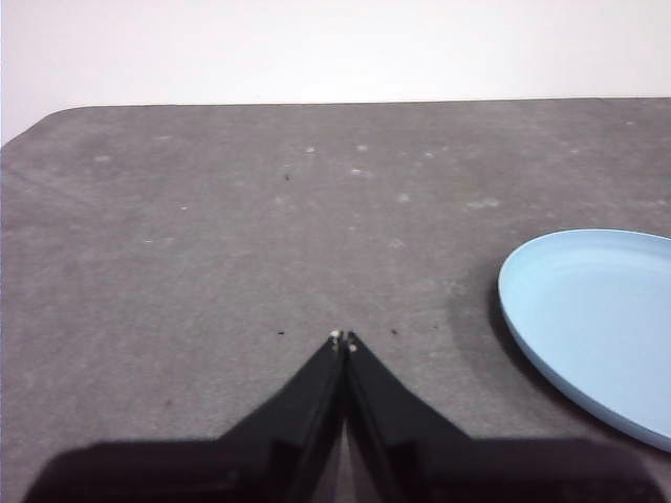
Query: Which is at less depth: the spot at pixel x=473, y=428 or the plate at x=598, y=315? Format: JSON
Result: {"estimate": "spot at pixel x=473, y=428"}
Query: Range to the spot at pixel x=462, y=339 in centimeters? Format: JSON
Result: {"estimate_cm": 30.5}
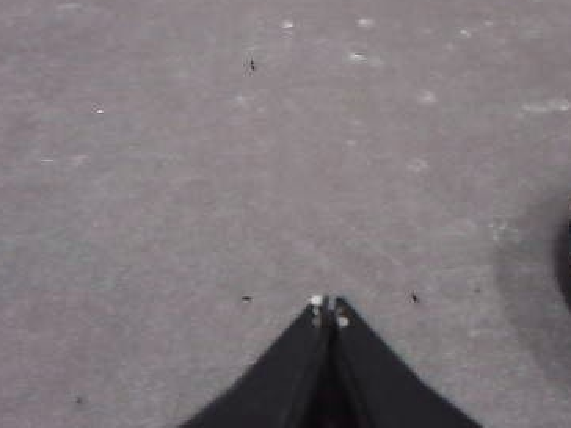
Query: Which is at less depth: the spot at pixel x=24, y=118 or the spot at pixel x=226, y=196? Format: JSON
Result: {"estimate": "spot at pixel x=226, y=196"}
Query: Range to the spot at pixel x=485, y=33 in centimeters? Format: JSON
Result: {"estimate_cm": 55.7}
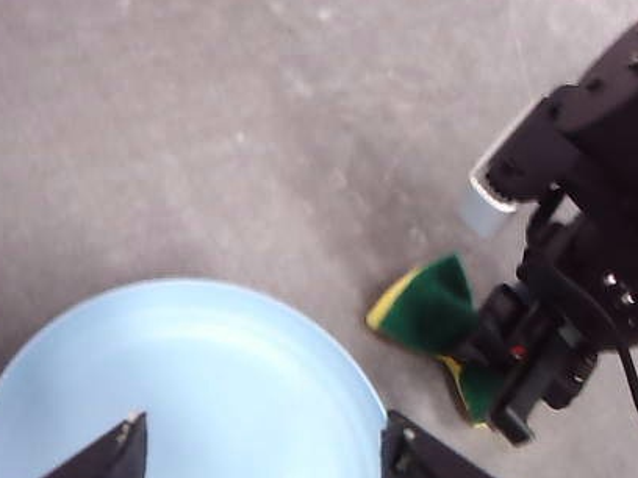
Query: Which is at less depth: the plate at x=263, y=422 or the spot at pixel x=64, y=13? Format: JSON
Result: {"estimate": "plate at x=263, y=422"}
Query: Range to the spot at pixel x=200, y=178 in centimeters? Format: JSON
Result: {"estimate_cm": 45.2}
